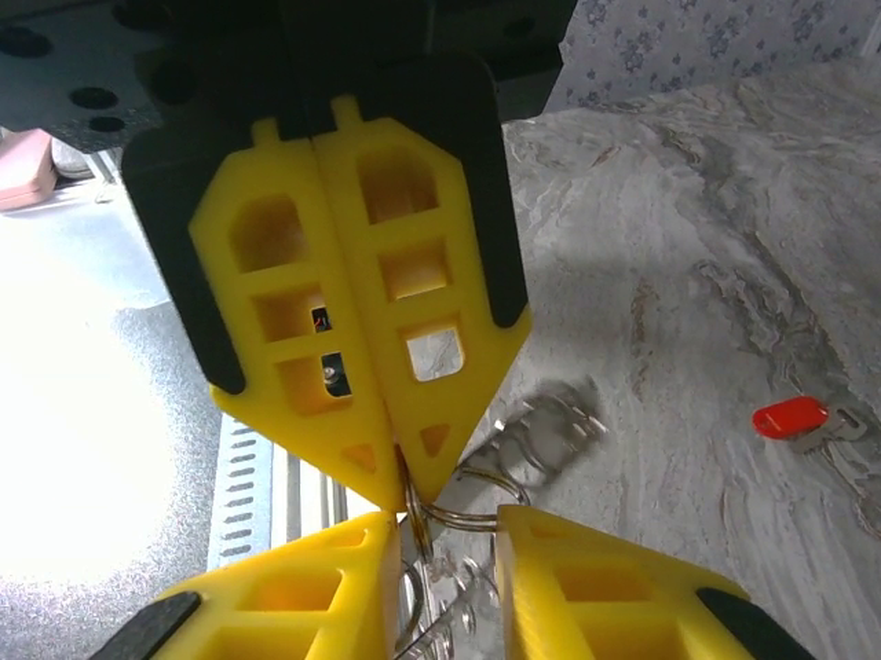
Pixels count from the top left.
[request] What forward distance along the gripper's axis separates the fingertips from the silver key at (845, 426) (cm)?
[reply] 21.2 cm.
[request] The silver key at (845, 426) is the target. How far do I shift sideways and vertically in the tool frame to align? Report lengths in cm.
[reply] 25.8 cm to the right, 12.9 cm down.
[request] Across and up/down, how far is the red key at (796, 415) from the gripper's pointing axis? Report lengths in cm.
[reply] 22.8 cm to the right, 12.4 cm down.
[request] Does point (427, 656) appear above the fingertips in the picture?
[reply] No.
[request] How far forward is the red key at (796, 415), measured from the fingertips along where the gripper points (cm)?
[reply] 21.6 cm.
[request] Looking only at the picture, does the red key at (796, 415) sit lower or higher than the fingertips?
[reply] Higher.
